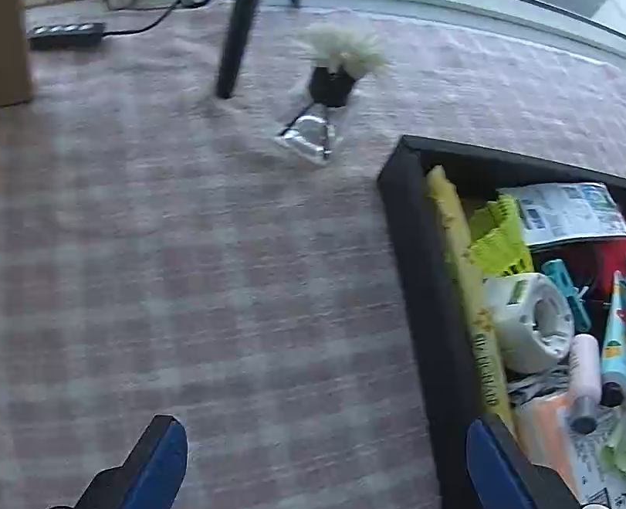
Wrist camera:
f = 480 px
### camera to the spot at <6, 258> distance pls
[inches] Reply in plain English.
It's roughly 9.3 inches from the lens.

### I want to know how far the spot at <235, 347> is from the camera. [inches] Reply in plain English.
Maybe 9.9 inches.

### Give the depth of the spot at <425, 224> relative to the camera. [inches] Reply in plain English.
The depth is 10.7 inches.

### For this image, determine the depth of the spot at <570, 310>. [inches] Reply in plain English.
11.4 inches, roughly.

### please estimate depth for the spot at <516, 308>
[inches] Reply in plain English.
It's about 9.9 inches away.

